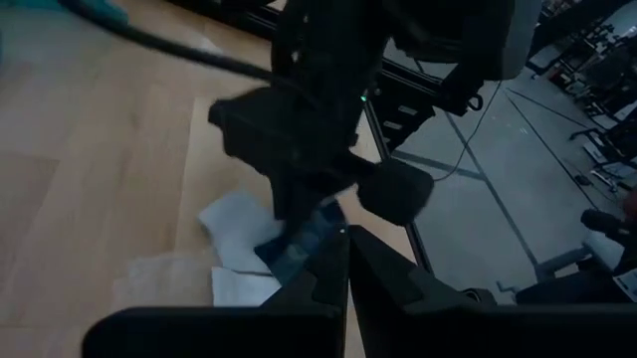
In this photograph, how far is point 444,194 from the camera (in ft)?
6.651

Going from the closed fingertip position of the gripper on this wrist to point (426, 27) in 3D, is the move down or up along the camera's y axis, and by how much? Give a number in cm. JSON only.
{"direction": "up", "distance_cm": 9.4}

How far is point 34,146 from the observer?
0.767ft

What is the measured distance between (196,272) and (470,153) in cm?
266.4

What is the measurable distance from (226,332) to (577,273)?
1.166 meters

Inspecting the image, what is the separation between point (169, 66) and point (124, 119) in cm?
10.1

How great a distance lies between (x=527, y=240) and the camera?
2157 mm

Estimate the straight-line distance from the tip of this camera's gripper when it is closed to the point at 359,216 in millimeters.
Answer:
244

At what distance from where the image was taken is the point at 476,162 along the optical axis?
252.1 cm

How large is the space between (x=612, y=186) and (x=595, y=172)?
0.764ft

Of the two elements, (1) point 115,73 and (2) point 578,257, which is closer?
(1) point 115,73

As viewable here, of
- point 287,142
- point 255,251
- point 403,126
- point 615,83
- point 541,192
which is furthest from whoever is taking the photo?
point 615,83

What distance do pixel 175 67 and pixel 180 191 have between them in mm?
170

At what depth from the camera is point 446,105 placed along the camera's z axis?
65.5 centimetres

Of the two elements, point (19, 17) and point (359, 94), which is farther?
point (19, 17)

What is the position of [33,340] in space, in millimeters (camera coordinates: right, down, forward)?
(-154, 85, 171)

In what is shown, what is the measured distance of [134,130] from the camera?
28.2 centimetres

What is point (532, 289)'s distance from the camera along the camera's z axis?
976 mm

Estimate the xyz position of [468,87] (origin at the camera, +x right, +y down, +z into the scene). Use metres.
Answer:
(0.293, -0.190, 0.637)

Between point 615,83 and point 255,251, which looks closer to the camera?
point 255,251

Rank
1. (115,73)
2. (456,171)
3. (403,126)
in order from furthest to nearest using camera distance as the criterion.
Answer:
(456,171)
(403,126)
(115,73)

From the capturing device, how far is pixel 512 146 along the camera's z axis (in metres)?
3.089

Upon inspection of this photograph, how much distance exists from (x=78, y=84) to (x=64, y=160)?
0.292 ft

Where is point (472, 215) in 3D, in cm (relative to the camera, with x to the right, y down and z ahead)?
(95.9, 20.9, 203.1)

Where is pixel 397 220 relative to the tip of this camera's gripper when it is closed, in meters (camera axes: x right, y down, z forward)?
(0.037, 0.004, 0.088)

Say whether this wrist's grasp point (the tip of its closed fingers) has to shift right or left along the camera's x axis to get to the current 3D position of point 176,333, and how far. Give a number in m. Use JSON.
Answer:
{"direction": "left", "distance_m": 0.026}

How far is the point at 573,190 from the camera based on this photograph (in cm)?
314.6
